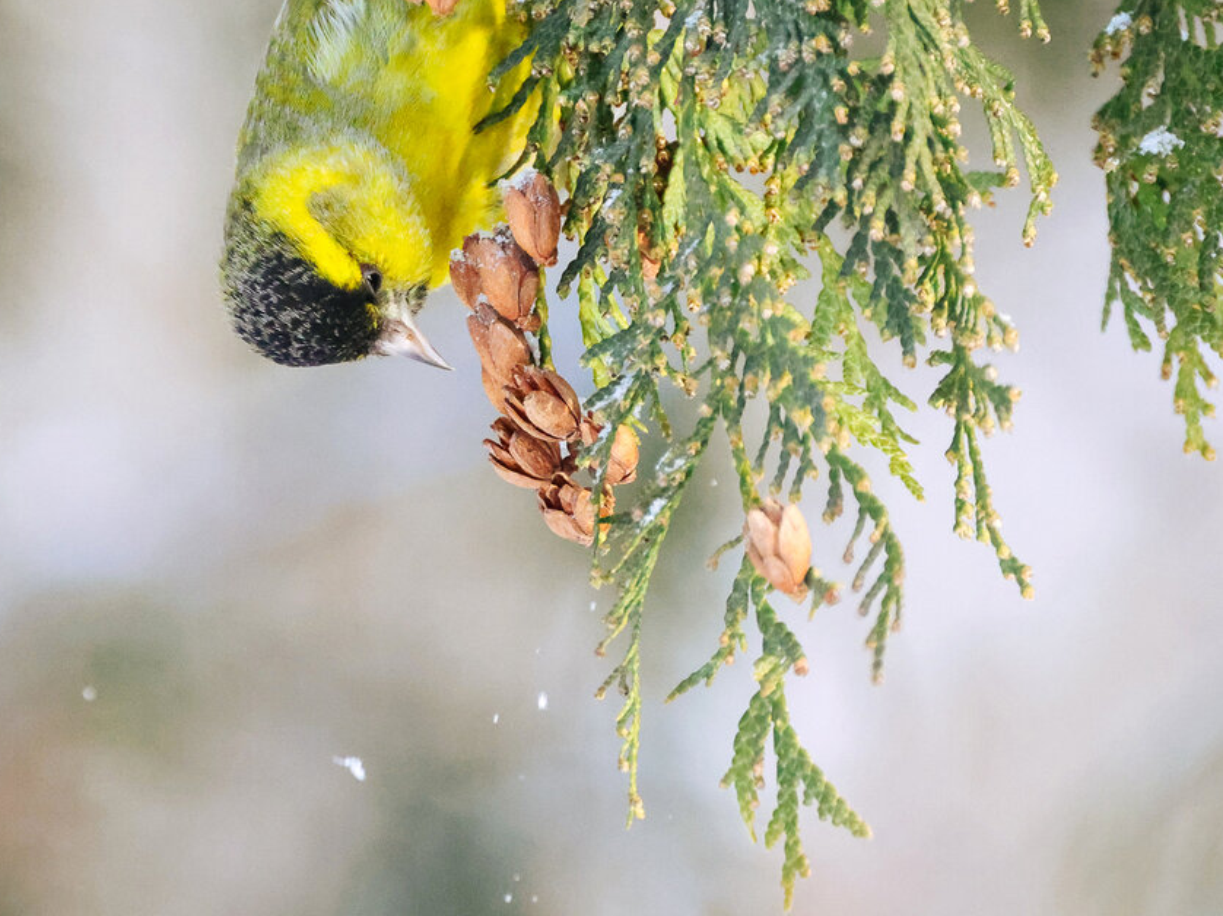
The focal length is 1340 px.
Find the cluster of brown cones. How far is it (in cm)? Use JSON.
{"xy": [527, 387], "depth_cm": 13.9}
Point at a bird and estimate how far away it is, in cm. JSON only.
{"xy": [372, 143], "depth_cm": 17.4}
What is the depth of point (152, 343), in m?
0.237
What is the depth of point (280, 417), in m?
0.249
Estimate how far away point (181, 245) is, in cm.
23.8
